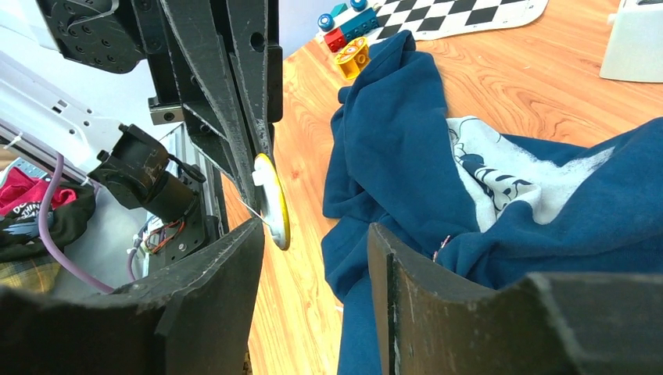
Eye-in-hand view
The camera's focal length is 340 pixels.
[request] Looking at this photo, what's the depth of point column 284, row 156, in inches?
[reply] 19.4 in
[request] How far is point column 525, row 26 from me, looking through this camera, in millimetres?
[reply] 414 mm
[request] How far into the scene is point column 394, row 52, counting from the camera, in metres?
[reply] 0.423 m
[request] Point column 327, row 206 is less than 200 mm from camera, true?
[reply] No
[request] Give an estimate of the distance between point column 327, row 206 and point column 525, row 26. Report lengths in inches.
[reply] 13.2 in
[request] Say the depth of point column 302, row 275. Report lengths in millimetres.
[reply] 350 mm
